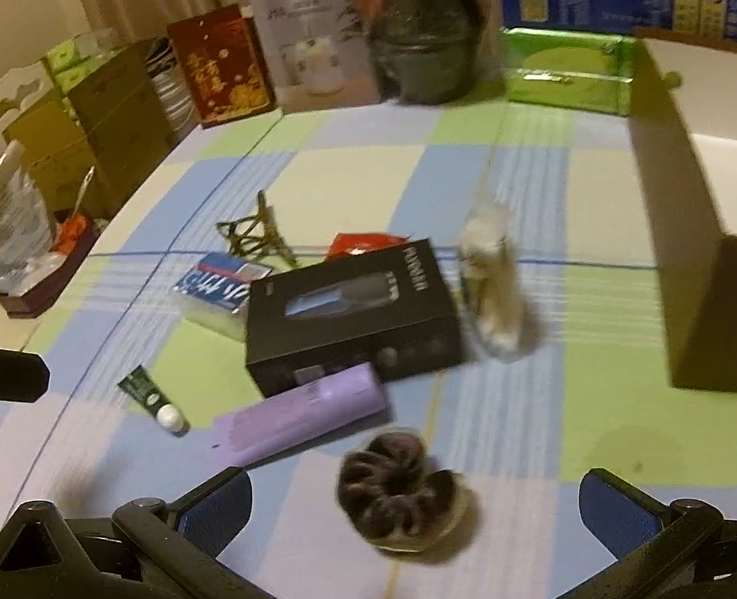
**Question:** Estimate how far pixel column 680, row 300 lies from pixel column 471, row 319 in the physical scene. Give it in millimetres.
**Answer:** They're about 131 mm apart.

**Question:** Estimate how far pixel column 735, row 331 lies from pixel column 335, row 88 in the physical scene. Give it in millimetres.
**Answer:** They're about 534 mm apart.

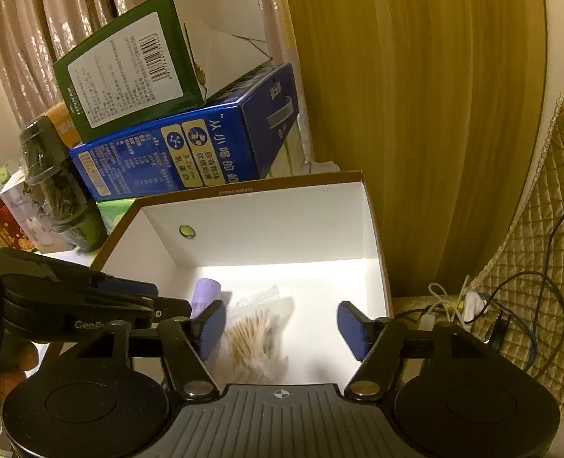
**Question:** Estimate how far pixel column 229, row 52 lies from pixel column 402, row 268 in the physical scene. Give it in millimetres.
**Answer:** They're about 626 mm apart.

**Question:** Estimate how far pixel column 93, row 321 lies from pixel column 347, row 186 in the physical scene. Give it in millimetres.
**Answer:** They're about 223 mm apart.

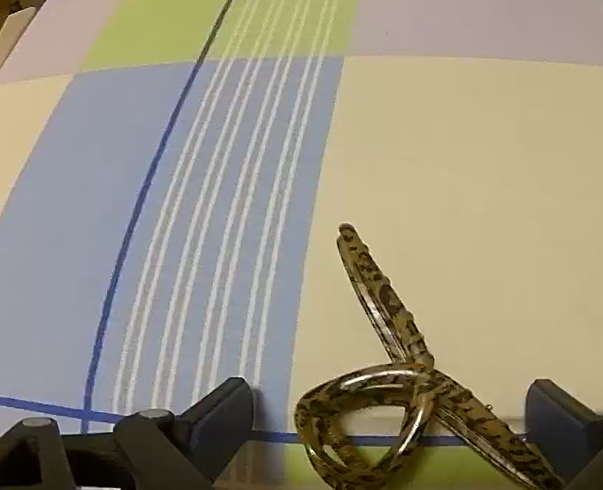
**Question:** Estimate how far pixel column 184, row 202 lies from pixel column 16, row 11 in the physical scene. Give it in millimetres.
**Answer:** They're about 1227 mm apart.

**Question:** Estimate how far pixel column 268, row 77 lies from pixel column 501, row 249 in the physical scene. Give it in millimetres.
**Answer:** They're about 133 mm apart.

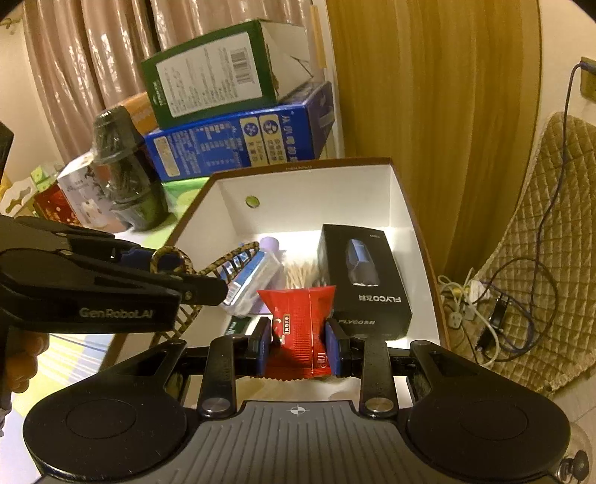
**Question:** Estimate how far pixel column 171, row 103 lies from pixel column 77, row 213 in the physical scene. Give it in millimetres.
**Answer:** They're about 396 mm apart.

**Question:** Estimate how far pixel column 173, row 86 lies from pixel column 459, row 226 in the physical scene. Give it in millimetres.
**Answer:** They're about 744 mm apart.

